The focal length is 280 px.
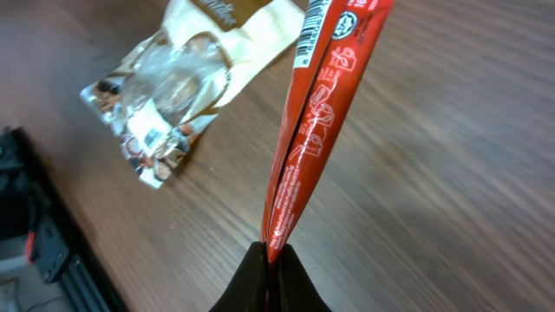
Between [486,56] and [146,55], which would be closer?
[486,56]

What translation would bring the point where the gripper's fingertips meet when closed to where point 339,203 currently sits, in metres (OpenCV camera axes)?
(0.053, 0.006, 0.137)

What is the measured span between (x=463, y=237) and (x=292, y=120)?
181 mm

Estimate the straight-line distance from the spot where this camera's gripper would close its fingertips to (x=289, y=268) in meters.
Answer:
0.023

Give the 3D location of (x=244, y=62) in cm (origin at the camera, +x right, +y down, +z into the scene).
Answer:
(-2.9, -8.6, 26.4)

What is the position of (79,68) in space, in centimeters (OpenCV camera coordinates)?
(-27.6, -12.2, 39.3)

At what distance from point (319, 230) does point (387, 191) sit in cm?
6.4

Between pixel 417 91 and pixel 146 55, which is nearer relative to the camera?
pixel 417 91

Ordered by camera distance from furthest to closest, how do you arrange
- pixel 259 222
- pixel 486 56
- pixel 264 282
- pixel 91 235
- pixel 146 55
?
1. pixel 91 235
2. pixel 146 55
3. pixel 259 222
4. pixel 486 56
5. pixel 264 282

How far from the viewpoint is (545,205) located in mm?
177

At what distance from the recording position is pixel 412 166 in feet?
0.689

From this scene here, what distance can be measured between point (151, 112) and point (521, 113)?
0.302 meters

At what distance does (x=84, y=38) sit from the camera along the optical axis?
0.390 meters

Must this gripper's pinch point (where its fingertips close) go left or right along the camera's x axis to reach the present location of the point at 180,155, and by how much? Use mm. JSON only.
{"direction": "left", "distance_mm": 95}

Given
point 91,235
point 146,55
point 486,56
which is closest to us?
point 486,56

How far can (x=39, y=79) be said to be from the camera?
0.437 m

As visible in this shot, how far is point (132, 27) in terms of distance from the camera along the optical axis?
0.348 m

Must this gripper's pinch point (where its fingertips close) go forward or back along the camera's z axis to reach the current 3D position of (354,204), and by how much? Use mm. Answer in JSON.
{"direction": "forward", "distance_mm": 132}

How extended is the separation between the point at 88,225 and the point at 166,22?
0.279m

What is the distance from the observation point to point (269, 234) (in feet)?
0.275

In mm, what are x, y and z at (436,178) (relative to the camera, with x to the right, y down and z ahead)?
(118, 17, 203)

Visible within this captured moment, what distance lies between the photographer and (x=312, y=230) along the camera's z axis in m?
0.241

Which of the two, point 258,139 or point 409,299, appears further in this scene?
point 258,139

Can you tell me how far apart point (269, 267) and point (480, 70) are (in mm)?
205

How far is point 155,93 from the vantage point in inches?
11.15

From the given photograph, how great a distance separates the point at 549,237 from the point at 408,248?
0.082 m

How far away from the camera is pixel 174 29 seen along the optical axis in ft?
0.932
